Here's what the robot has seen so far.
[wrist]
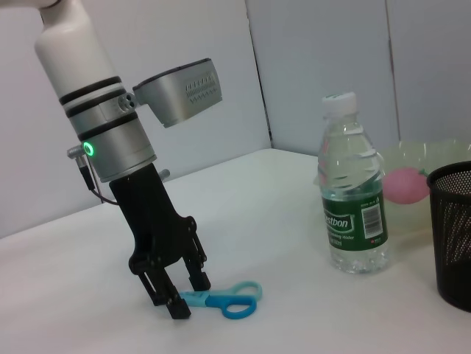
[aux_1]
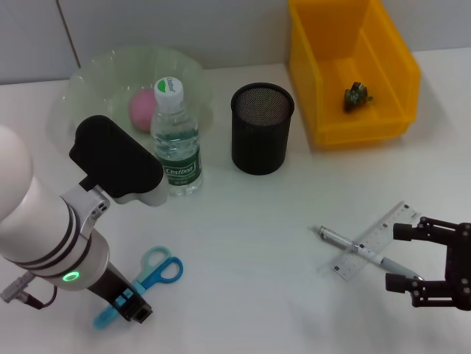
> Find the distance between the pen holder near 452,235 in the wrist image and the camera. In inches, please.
around 14.0 in
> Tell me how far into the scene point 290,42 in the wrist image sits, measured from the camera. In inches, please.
around 34.1 in
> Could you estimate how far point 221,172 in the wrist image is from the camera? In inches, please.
around 37.0 in
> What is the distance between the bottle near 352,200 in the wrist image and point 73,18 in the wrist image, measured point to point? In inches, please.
around 11.7 in
